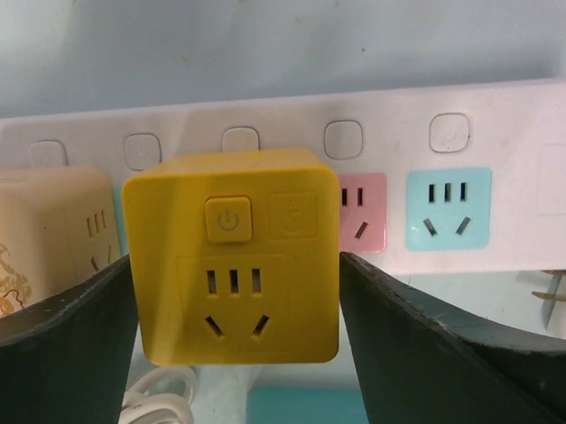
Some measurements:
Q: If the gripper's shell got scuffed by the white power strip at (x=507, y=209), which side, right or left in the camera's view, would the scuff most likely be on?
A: right
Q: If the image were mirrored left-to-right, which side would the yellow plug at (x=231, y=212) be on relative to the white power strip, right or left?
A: right
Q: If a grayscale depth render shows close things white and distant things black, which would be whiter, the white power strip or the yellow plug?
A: the yellow plug
